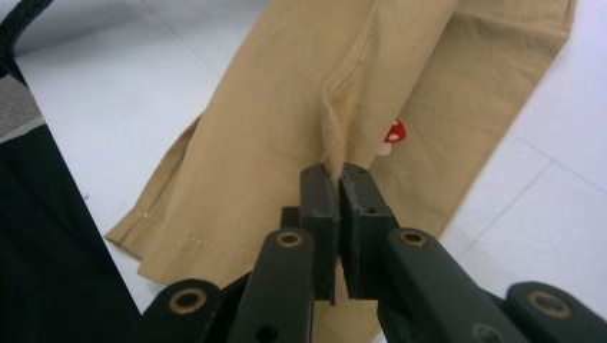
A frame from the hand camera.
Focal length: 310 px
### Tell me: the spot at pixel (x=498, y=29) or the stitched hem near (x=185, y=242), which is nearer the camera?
Should be the stitched hem near (x=185, y=242).

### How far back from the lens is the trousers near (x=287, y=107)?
The trousers near (x=287, y=107) sits about 0.141 metres away.

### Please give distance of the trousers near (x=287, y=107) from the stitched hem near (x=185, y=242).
0.079 metres

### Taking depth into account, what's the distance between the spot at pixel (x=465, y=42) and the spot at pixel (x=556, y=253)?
Around 0.133 metres.

